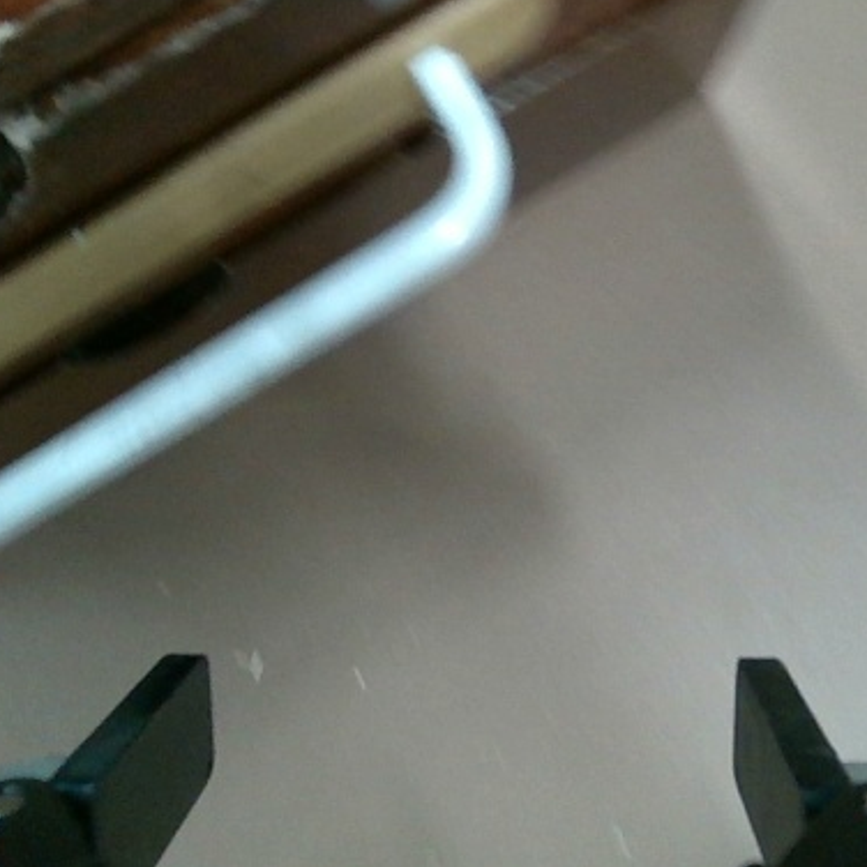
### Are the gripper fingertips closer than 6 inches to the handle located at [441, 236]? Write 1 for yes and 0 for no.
1

